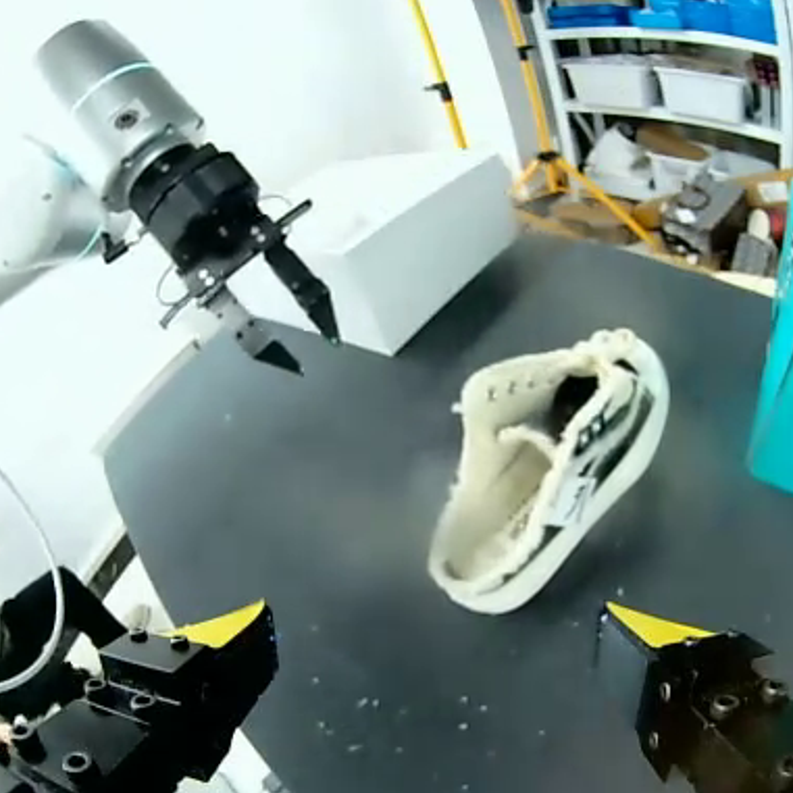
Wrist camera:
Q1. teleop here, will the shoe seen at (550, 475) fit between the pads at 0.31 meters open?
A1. yep

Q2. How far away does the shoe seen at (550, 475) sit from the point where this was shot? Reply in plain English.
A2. From where the picture was taken, the shoe seen at (550, 475) is about 26 centimeters away.

